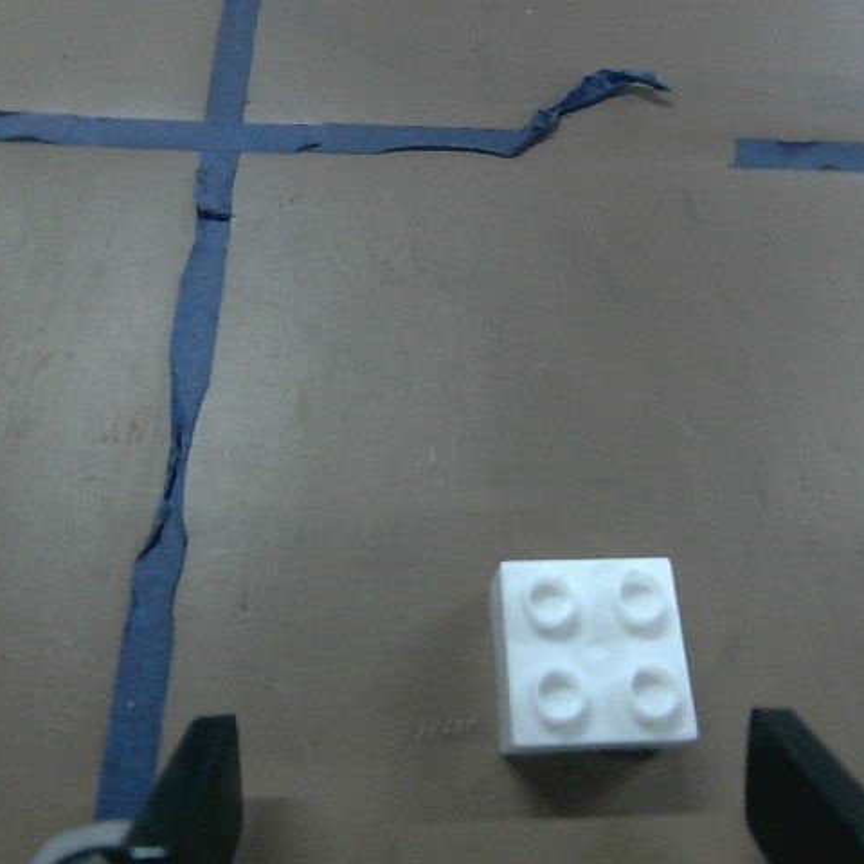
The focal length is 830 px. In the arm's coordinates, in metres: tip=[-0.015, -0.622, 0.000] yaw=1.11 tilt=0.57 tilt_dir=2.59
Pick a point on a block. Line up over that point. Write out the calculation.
Block: pixel (591, 654)
Going straight down, the gripper lands at: (490, 739)
Error right in the image: about 0.016 m
Error up in the image: about 0.011 m
Image right, in the arm's axes = (cos(yaw), sin(yaw)) = (cos(1.11), sin(1.11)) = (0.445, 0.896)
Image up, in the arm's axes = (-sin(yaw), cos(yaw)) = (-0.896, 0.445)
Move = error right * image right + error up * image up = 0.016 * (0.445, 0.896) + 0.011 * (-0.896, 0.445) = (-0.003, 0.019) m
Target = tip + move = (-0.015, -0.622) + (-0.003, 0.019) = (-0.018, -0.603) m
Length of the move = sqrt((-0.003)^2 + 0.019^2) = 0.019 m
Lined up before moving (within 0.02 m)? 0.019 < 0.02, so yes
